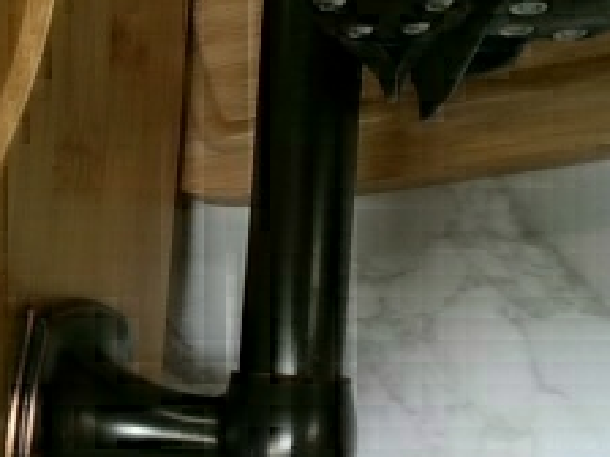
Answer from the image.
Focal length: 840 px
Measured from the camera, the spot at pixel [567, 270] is 246 mm away.
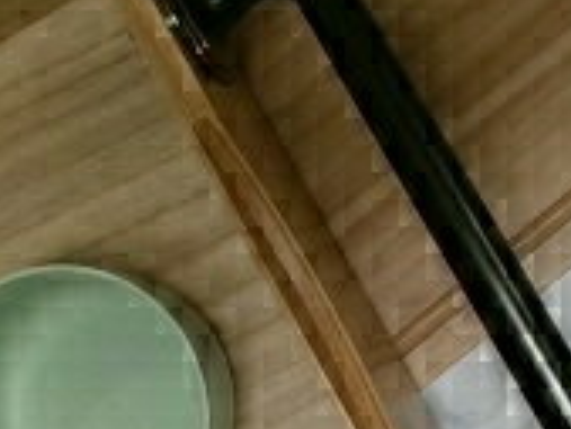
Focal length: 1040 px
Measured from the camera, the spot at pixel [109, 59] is 441 mm away.
